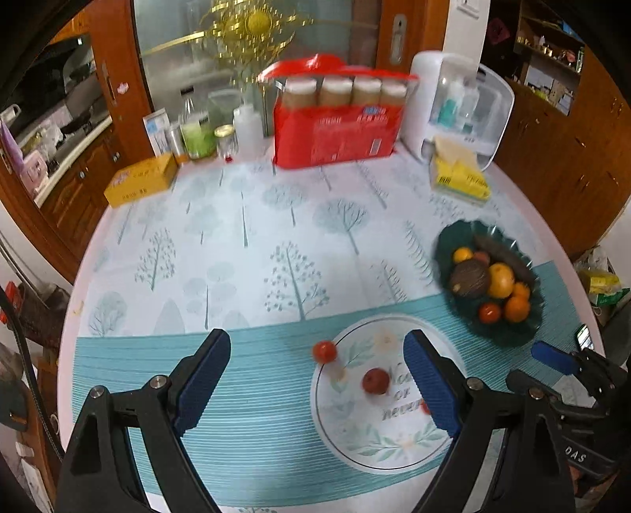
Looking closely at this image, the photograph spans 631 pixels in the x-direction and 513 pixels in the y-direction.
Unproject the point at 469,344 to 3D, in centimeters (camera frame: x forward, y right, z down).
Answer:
(27.3, 21.4, 10.7)

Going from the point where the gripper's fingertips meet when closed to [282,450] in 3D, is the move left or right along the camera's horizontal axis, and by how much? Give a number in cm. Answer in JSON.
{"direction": "left", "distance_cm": 3.4}

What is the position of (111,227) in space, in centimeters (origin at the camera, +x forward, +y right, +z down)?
(39.0, -44.5, -8.8)

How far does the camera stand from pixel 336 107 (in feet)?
1.19

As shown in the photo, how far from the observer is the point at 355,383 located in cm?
25.2

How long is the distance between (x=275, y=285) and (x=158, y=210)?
314mm

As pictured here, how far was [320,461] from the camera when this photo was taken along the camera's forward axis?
0.20 m

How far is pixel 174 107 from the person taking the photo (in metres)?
0.45

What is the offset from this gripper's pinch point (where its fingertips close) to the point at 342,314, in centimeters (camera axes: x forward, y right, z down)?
(17.0, 3.5, 2.4)

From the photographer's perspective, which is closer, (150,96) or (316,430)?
(316,430)

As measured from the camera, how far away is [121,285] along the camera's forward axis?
0.31 m

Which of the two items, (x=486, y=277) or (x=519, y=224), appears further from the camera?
(x=519, y=224)

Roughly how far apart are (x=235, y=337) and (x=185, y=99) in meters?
0.49

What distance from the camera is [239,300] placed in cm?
30.9

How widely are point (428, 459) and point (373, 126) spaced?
0.56 m

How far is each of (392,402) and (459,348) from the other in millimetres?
120

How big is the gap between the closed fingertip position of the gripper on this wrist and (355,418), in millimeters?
170

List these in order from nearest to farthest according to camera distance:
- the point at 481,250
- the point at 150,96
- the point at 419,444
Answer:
the point at 419,444 < the point at 481,250 < the point at 150,96

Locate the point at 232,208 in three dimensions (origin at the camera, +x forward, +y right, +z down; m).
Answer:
(0.407, -0.145, -0.104)

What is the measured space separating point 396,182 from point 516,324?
0.36 m

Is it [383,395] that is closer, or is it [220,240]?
[383,395]

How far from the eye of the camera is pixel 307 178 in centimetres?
45.8

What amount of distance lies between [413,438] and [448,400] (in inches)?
8.61

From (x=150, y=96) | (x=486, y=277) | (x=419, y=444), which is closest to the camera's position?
(x=419, y=444)

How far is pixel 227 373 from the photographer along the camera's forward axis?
9.97 inches

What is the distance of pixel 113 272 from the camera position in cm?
32.6

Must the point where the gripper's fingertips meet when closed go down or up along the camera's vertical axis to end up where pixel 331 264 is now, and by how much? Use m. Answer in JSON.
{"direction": "up", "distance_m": 0.039}
